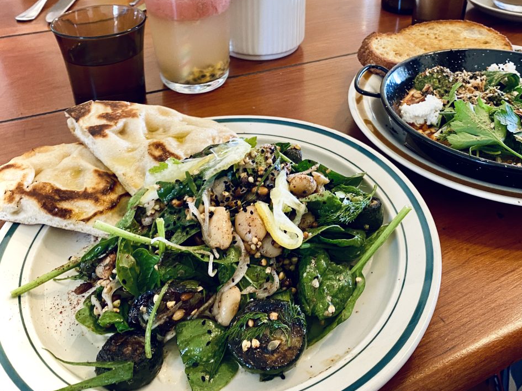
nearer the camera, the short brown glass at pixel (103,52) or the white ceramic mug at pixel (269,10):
short brown glass
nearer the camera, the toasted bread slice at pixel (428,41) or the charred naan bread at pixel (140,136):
charred naan bread
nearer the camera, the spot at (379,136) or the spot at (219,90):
spot at (379,136)
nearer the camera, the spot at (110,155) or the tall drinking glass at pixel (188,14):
spot at (110,155)
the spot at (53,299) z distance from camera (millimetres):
451
